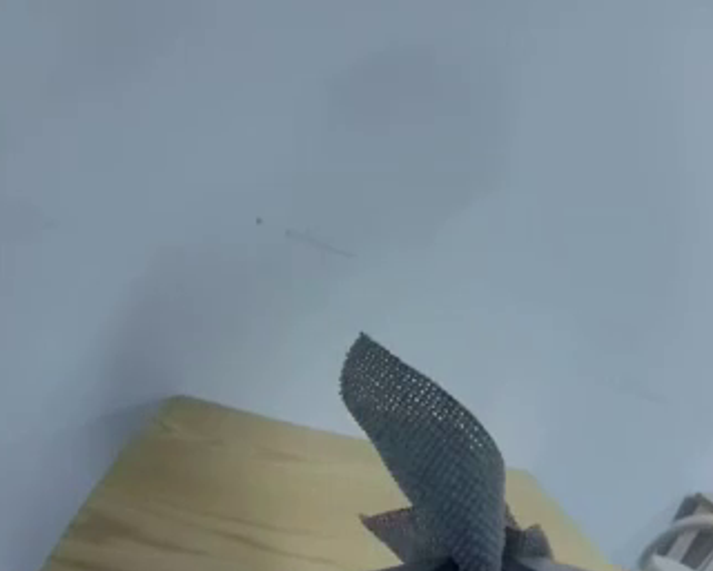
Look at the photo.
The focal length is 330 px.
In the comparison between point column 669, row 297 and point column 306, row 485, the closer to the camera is point column 306, row 485.
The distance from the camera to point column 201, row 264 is 436 mm.
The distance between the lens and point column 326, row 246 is 448 mm.
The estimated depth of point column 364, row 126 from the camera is 439 mm.
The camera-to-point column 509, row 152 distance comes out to 452 mm.
